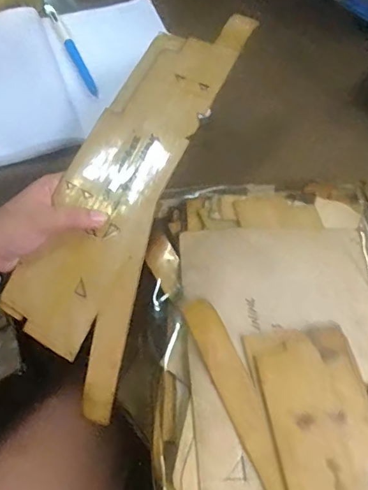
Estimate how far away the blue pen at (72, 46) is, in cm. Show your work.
Edges: (46, 3), (97, 97)
Physical size across the view ≈ 12.9 cm
Size in pixels = √((97 − 46)² + (97 − 3)²) = 107 px
Focal length ≈ 460 px
Depth = focal length × physical size ÷ size in pixels = 460 × 12.9 ÷ 107 = 55.5 cm
